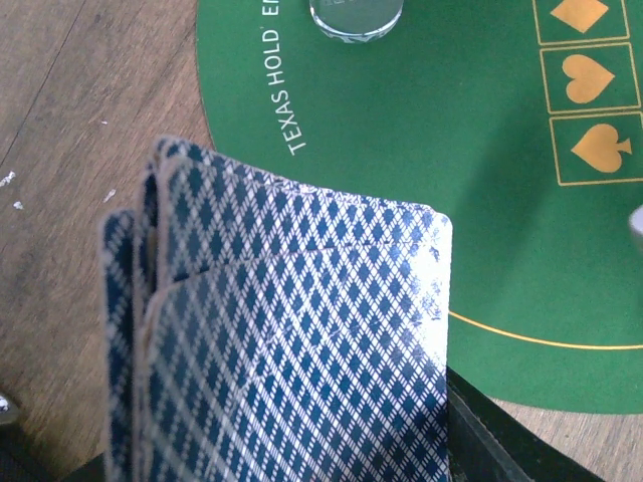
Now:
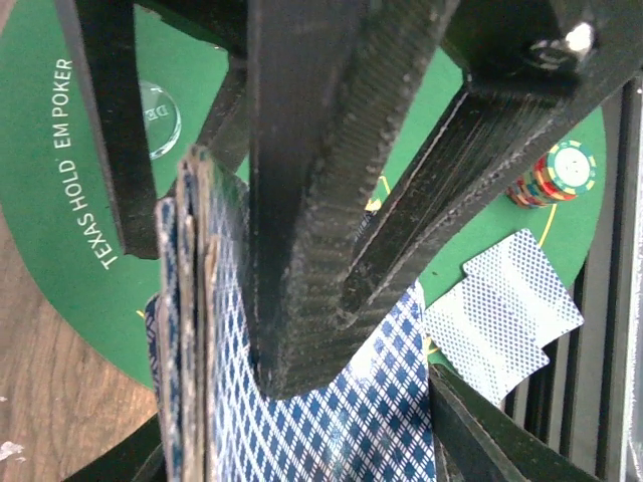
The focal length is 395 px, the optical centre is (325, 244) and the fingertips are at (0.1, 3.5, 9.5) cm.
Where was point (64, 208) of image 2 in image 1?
[260, 80]
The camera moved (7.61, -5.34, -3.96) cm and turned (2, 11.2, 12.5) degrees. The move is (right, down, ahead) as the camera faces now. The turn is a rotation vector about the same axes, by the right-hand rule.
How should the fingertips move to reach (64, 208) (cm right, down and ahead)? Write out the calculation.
In image 1: (260, 80)
Lens distortion: small
Without the rotation = (260, 80) rotated by (-2, -11.2, -12.5) degrees = (144, 114)
Parallax in y = 114 − 208 = -94 px
Pixels from centre = 114 − 244 = -130 px
Depth = (focal length × move down − pixels from centre × move ahead) ÷ parallax = (395 × (-5.34) − (-130) × (-3.96)) ÷ (-94) = (-2109.3 − 514.8) ÷ (-94) = -2624.1 ÷ (-94) = 27.9 cm
Right of the camera ≈ -18.7 cm
Down from the camera ≈ -2.6 cm
Offset = (right, down, depth) − fingertips = (-18.7, -2.6, 27.9) − (0.1, 3.5, 9.5) = (-18.8, -6.1, 18.4) cm
Between the fingers? no
